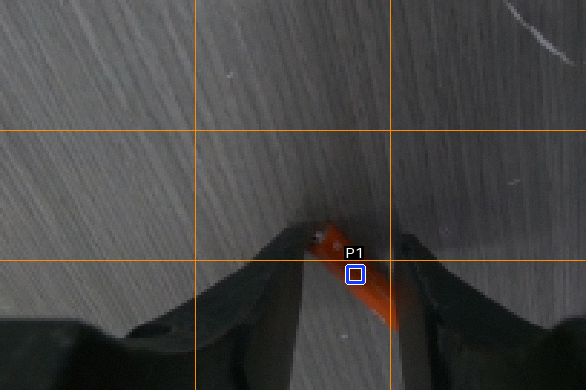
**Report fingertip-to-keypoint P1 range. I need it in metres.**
0.012 meters

